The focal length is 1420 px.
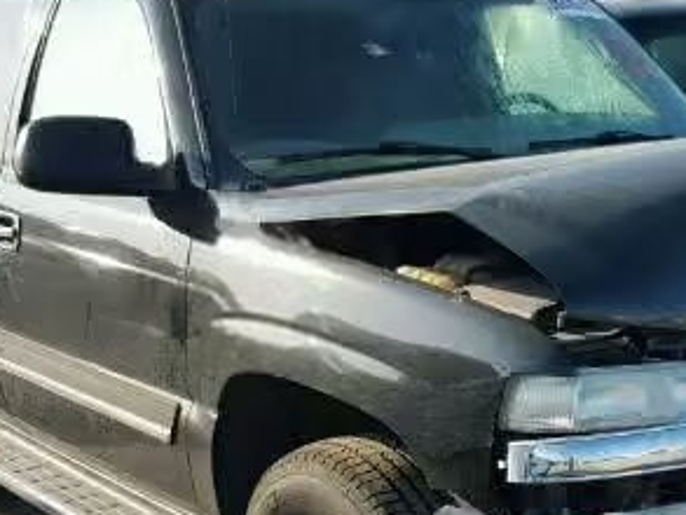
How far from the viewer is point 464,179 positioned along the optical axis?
330 cm

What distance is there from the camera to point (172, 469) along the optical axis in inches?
155

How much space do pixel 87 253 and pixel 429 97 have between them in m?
1.08

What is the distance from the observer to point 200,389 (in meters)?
3.73

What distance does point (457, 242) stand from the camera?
10.5ft

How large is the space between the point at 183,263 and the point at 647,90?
5.56 feet

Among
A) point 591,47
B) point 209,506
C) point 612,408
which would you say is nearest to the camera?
point 612,408

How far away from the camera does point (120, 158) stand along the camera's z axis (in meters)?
3.68

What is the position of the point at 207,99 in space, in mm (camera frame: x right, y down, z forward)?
(-362, -424, 3928)

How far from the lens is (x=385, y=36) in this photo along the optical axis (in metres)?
4.24

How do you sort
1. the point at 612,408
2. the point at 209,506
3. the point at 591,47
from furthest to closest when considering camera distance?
the point at 591,47, the point at 209,506, the point at 612,408

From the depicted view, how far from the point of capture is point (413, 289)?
305 centimetres

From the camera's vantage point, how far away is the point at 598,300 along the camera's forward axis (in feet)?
8.97

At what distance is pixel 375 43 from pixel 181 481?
1.38 meters

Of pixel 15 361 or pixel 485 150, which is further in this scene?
pixel 15 361

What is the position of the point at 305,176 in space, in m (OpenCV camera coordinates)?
(-0.10, -0.21, 3.80)

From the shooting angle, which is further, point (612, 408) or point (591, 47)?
point (591, 47)

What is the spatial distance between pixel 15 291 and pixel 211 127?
3.70ft

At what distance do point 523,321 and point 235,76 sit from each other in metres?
1.47

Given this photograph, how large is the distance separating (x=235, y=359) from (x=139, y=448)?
0.70 m

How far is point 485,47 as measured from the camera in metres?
4.39

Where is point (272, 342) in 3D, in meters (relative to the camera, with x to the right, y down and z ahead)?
(-0.16, 0.20, 3.39)
